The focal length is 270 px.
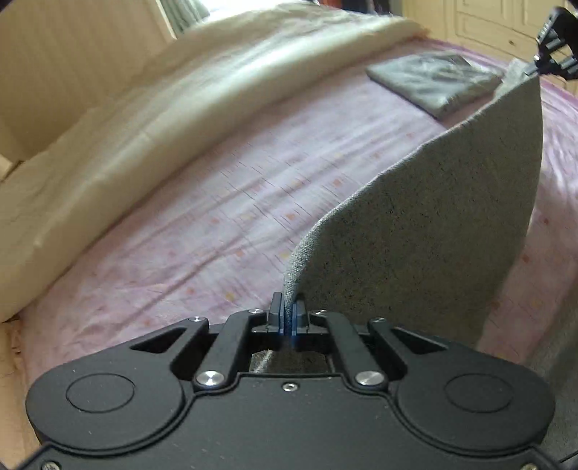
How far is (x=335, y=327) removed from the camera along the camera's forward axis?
0.094 m

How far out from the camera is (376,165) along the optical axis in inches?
15.09

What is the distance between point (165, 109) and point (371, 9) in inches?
83.03

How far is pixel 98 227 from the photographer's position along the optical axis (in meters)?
0.458

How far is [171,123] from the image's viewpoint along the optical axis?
20.37 inches

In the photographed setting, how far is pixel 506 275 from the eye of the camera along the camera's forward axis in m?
0.232

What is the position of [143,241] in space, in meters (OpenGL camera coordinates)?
(-0.254, -0.011, -0.425)

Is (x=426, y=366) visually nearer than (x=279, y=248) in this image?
Yes

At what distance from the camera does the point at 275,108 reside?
55.4 centimetres

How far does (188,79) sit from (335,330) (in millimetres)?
847

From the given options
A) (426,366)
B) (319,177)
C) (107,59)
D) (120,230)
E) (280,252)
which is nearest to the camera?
(426,366)

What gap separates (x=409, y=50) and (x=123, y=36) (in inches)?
71.01

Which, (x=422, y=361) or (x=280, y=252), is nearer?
(x=422, y=361)

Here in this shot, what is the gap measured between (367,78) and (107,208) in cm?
65.0

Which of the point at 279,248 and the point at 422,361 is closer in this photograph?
the point at 422,361

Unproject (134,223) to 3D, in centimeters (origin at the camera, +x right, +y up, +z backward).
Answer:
(-29.7, 2.3, -46.2)

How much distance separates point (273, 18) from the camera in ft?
2.631

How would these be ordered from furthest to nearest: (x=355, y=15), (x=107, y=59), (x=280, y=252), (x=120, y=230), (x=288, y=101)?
(x=107, y=59), (x=355, y=15), (x=288, y=101), (x=120, y=230), (x=280, y=252)

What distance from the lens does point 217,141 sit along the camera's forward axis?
20.82 inches

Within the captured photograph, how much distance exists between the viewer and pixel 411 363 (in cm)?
6.3

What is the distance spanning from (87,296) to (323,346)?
48.6 cm

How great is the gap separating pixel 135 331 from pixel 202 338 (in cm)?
31.8

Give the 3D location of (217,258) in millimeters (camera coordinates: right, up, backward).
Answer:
(-97, -31, -359)
